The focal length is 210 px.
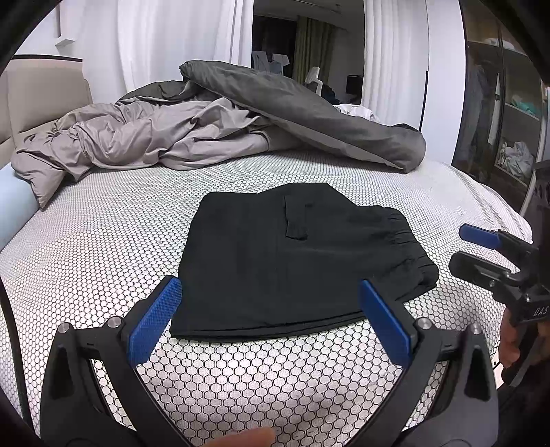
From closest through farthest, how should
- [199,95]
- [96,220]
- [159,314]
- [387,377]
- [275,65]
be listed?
[159,314] < [387,377] < [96,220] < [199,95] < [275,65]

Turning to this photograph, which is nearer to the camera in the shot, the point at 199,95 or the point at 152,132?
the point at 152,132

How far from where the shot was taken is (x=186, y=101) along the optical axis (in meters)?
0.838

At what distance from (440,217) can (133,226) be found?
29.02 inches

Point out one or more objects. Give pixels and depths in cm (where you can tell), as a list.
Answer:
- dark quilt (309, 110): 63.2 cm
- white honeycomb-patterned cover (103, 247): 30.3 cm
- black pants (292, 254)
- wardrobe (508, 120)
- crumpled grey duvet (172, 134): 59.6 cm

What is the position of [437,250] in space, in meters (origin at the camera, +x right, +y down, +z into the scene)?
(0.340, 0.067, 0.329)

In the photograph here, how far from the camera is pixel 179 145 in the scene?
0.608 meters

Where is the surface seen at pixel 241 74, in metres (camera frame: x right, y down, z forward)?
(-0.116, -0.582, 0.715)

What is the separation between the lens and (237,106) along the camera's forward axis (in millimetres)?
722

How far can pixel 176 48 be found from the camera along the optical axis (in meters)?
1.254

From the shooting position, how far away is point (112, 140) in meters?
0.548

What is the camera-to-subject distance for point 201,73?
2.624ft

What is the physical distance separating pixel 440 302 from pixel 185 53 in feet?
7.020

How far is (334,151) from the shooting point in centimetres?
71.2

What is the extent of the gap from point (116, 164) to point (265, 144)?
539 millimetres

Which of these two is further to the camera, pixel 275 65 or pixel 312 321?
pixel 275 65

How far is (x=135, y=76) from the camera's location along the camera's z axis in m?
1.222

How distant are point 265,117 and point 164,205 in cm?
47.3
